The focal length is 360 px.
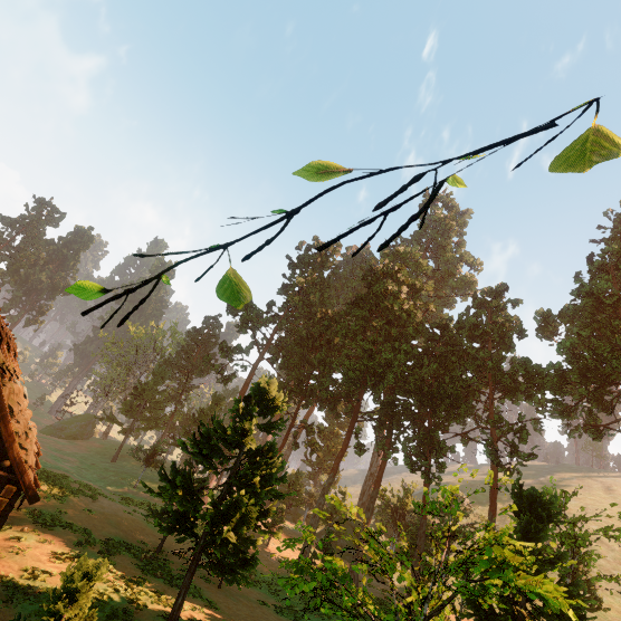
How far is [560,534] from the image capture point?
812 inches

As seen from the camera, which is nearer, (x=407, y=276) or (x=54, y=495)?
(x=54, y=495)

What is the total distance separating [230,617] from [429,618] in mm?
12629

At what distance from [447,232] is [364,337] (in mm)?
37145

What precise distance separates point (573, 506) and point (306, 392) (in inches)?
1945

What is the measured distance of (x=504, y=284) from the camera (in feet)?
122

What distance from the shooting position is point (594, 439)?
2837 centimetres

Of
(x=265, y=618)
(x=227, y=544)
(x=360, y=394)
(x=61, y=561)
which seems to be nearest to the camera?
(x=227, y=544)

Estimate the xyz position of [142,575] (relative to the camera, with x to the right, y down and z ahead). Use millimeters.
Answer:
(-7906, 12508, 16227)

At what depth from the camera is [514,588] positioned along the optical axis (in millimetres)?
5556

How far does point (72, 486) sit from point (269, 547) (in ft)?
56.2

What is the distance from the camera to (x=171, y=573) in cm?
1795

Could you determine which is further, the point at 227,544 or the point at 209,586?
the point at 209,586

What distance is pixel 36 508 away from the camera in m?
19.3

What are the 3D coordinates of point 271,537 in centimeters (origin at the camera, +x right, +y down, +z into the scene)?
(-370, 2189, 3342)

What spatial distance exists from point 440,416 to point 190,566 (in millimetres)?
24042

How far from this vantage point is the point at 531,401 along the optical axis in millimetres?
30966

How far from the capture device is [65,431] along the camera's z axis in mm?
53454

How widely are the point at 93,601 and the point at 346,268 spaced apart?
60066 millimetres

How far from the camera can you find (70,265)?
2970 inches

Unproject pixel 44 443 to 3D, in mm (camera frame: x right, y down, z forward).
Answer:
(-33957, 17107, 44489)

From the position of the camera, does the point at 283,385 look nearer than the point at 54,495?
No

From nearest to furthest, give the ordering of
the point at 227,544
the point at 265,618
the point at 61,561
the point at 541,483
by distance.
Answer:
the point at 227,544, the point at 61,561, the point at 265,618, the point at 541,483
